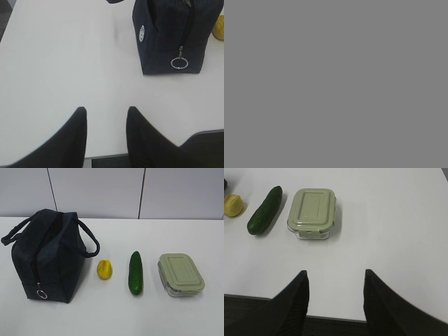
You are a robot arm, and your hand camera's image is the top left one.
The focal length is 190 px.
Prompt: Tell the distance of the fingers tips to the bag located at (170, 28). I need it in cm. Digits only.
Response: 20.3

